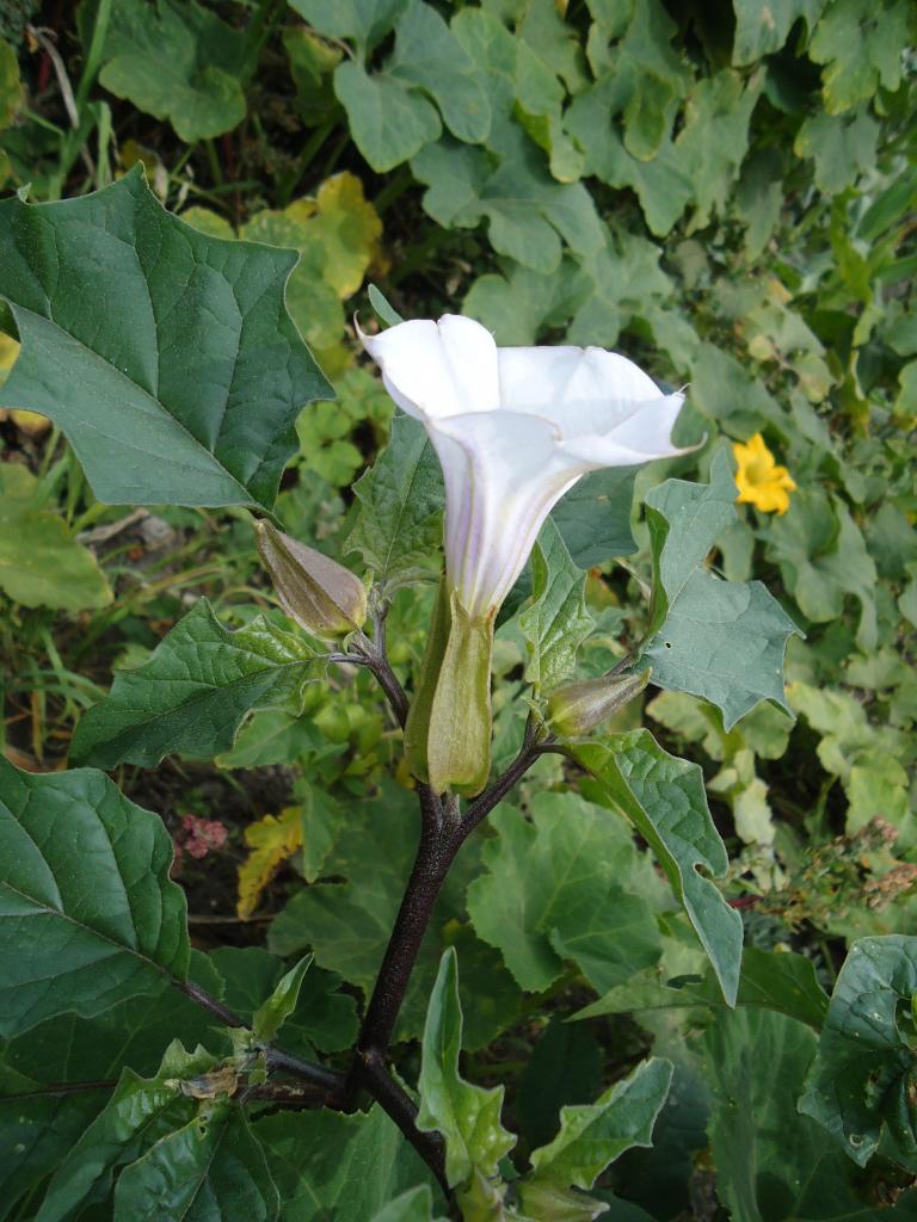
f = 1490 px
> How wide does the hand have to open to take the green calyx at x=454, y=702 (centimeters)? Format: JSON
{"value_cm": 1.3}
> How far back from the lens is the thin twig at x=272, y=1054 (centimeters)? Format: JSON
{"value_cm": 28.8}
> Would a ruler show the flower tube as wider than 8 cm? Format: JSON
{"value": false}
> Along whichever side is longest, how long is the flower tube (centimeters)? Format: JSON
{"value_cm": 7.9}
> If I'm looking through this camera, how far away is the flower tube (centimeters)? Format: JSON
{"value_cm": 25.4}
